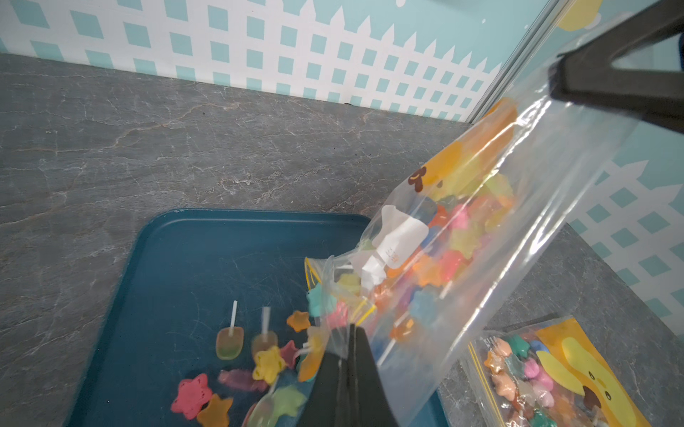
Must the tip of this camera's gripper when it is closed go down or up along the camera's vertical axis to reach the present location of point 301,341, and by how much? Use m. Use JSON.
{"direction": "down", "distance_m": 0.065}

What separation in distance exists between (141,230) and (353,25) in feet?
1.606

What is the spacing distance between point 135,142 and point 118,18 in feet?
0.727

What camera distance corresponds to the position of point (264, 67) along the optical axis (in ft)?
1.585

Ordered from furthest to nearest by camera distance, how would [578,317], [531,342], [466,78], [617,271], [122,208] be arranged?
[466,78]
[617,271]
[578,317]
[531,342]
[122,208]

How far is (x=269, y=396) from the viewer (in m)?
0.185

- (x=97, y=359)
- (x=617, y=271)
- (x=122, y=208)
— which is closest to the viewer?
(x=97, y=359)

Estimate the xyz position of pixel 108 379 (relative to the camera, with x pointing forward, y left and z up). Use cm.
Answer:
(16.5, 16.4, -11.2)

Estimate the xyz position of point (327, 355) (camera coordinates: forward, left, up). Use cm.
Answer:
(7.7, 0.6, -4.5)

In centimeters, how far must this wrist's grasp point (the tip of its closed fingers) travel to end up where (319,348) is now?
2.9

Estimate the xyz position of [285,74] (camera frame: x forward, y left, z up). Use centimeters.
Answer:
(50.5, 12.7, 26.0)

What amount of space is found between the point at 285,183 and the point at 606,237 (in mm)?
683

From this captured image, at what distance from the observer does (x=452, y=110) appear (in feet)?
2.397

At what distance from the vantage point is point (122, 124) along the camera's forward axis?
314 millimetres

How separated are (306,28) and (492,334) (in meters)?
0.559

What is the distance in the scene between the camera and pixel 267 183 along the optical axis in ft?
1.091

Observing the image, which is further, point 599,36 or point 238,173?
point 238,173

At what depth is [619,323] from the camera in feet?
1.267

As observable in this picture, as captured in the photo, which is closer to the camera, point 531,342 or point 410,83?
point 531,342

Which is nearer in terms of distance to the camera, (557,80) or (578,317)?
(557,80)

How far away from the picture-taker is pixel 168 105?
364mm

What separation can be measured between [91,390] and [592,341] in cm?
56.2

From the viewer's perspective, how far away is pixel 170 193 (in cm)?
27.6

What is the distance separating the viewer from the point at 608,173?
1.678 feet

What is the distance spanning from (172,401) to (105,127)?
1.042 ft

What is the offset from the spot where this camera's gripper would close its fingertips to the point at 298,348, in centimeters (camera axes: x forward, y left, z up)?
(11.9, 4.3, -6.9)

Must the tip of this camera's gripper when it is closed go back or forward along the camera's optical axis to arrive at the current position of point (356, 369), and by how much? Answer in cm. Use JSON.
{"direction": "back", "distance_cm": 2.4}
